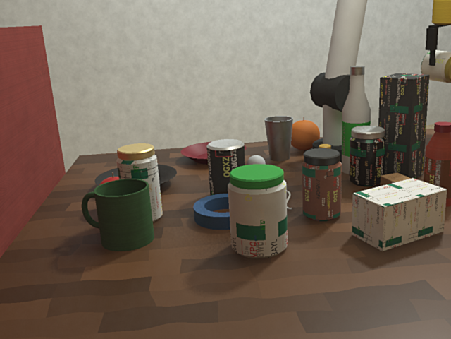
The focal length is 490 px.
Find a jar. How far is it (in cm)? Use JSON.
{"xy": [258, 210], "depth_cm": 70.4}
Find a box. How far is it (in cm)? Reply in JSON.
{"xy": [404, 122], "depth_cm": 97.8}
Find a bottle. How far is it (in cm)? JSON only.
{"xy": [439, 159], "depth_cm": 85.5}
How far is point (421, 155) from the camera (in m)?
1.03
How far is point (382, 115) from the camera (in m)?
1.01
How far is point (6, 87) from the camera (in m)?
1.00
